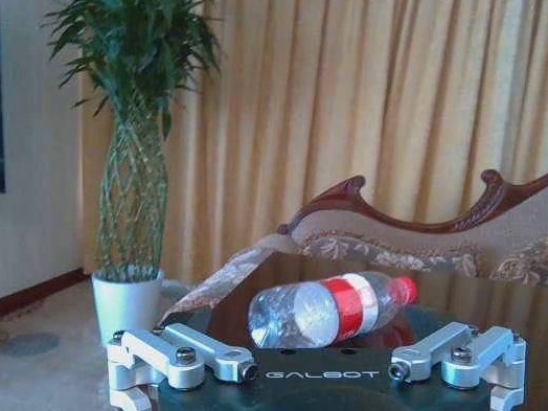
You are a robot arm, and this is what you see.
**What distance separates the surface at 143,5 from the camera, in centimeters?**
Maybe 172.7 cm.

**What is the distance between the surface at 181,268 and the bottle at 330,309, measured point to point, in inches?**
Close to 92.9 in.

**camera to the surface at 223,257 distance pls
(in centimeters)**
Roughly 254.3 cm.

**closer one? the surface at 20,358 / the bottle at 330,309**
The bottle at 330,309 is closer to the camera.

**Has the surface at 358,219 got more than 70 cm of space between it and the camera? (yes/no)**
yes

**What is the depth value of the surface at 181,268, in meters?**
2.622 m from the camera.

